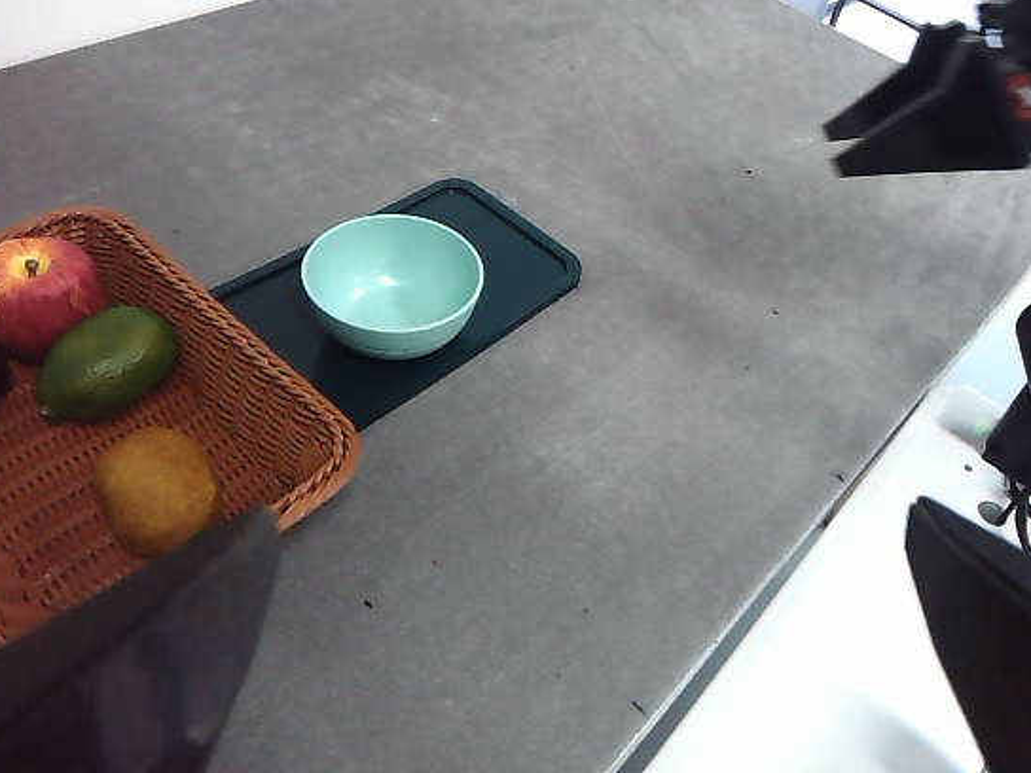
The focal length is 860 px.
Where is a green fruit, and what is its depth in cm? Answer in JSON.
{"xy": [103, 362], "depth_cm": 49.6}
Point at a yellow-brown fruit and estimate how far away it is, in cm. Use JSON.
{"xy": [156, 489], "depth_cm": 44.7}
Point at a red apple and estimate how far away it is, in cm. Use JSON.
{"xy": [33, 290], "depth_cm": 50.1}
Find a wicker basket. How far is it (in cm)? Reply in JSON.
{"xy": [260, 413], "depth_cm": 51.4}
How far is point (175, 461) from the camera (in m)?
0.461
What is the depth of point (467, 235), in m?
0.712
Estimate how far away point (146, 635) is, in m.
0.092
